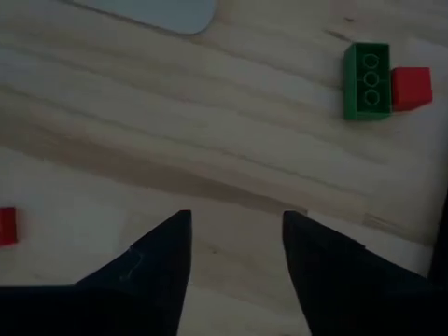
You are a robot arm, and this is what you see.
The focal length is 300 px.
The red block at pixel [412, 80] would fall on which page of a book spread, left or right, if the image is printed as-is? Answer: Right.
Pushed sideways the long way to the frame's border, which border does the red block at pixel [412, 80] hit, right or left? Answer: Left.
